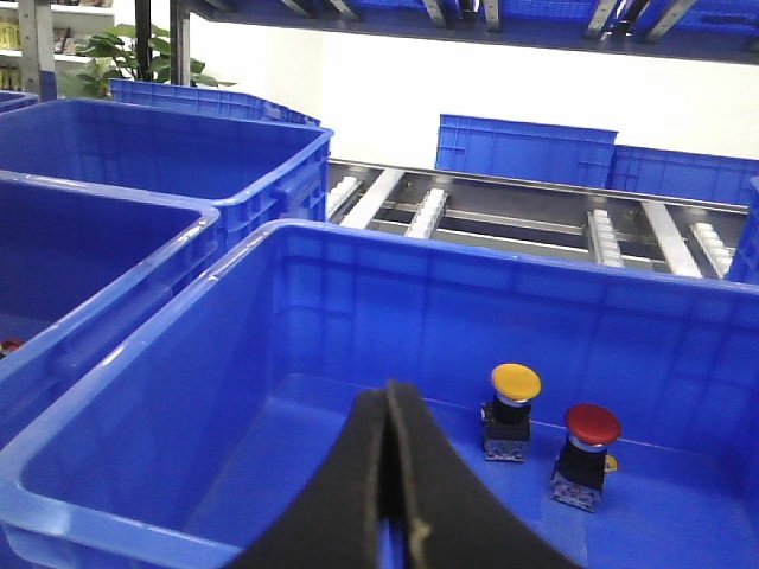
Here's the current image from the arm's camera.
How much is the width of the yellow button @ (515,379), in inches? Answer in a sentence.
The real-world width of the yellow button @ (515,379) is close to 1.4in.
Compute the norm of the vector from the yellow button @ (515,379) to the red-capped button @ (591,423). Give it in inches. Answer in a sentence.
A straight line from the yellow button @ (515,379) to the red-capped button @ (591,423) would be 2.4in long.
